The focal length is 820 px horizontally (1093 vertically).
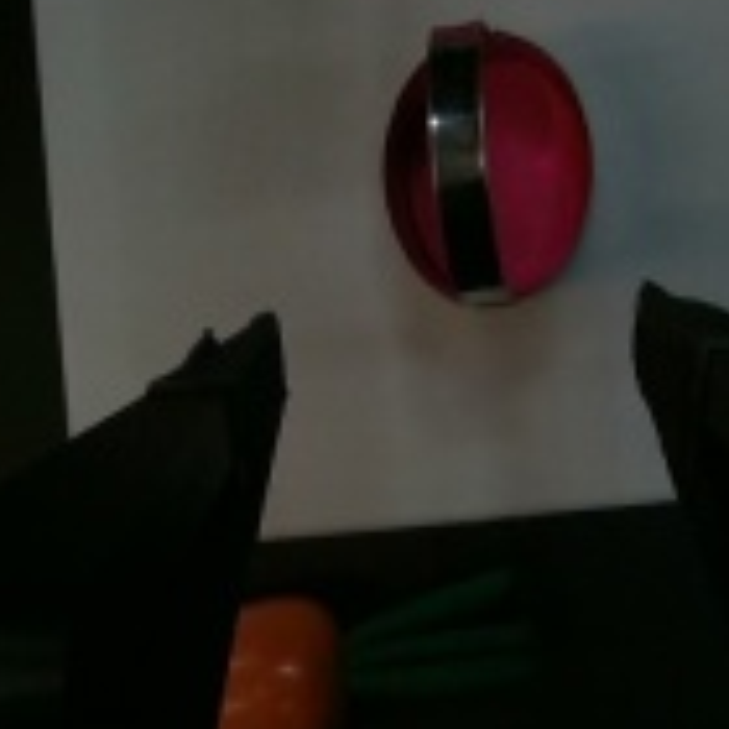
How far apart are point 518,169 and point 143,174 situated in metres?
0.128

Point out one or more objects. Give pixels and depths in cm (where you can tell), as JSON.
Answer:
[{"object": "round metal cutter", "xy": [486, 158]}, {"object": "orange toy", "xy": [273, 689], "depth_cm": 24.0}]

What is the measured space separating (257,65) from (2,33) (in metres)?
0.100

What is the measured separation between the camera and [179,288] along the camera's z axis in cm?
27.4

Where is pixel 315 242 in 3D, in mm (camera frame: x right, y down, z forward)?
(-15, -29, 259)

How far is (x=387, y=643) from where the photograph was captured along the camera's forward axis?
242mm

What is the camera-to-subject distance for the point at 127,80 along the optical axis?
27.5 centimetres

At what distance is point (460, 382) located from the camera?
0.814ft

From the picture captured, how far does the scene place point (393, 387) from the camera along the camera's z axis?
25.5cm

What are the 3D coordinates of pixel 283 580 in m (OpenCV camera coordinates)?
(-0.025, 0.051, 0.269)

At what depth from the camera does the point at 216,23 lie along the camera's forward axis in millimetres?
265

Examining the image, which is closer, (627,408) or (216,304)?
(627,408)

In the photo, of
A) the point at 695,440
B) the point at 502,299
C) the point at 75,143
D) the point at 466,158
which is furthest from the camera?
the point at 75,143

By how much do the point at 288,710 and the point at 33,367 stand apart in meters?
0.132

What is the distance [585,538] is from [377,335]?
0.253 ft

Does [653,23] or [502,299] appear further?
[653,23]

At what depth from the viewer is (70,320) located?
28.7cm

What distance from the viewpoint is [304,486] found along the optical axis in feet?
0.871
